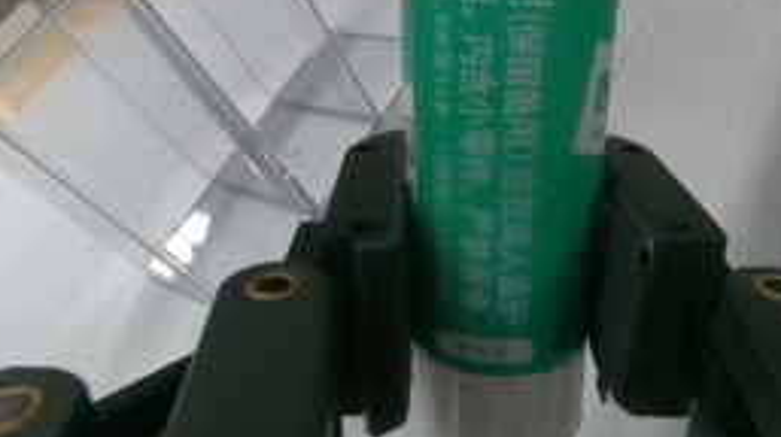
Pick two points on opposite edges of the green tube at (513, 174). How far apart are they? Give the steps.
Actual size ~ 2.6 cm
Edge pixels: (408, 174), (600, 174)
Apparent size = 600 - 408 = 192 px
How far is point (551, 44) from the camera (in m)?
0.08
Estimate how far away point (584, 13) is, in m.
0.08
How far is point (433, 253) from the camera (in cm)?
9.4
